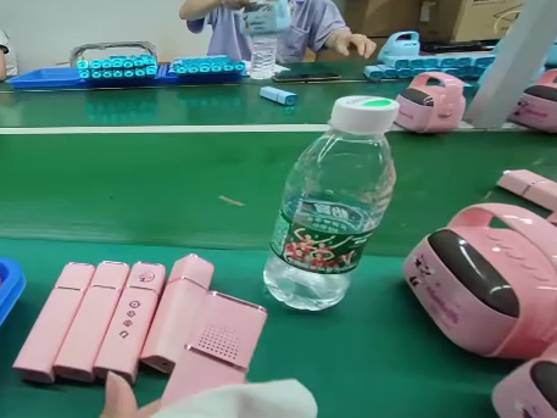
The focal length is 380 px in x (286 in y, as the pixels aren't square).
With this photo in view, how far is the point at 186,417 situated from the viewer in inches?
6.42

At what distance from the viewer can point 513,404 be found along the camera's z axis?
0.979 feet

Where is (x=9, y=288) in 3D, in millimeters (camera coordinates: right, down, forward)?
(-217, 95, 278)

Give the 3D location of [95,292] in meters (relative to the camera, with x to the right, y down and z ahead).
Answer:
(-0.149, 0.097, 0.306)

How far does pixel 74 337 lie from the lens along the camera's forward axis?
0.884ft

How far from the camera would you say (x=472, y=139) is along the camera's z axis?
0.87 m

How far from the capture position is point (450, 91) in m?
0.73

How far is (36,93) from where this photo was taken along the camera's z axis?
1.00 metres

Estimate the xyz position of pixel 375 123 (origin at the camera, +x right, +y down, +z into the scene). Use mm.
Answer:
(50, -65, 249)

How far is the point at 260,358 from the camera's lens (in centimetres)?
33.9

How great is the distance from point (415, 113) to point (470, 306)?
53.0cm

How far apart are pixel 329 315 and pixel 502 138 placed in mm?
670

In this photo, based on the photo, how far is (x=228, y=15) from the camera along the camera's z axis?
1207 mm

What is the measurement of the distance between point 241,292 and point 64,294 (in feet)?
0.53

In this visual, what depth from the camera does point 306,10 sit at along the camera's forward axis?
1323 mm
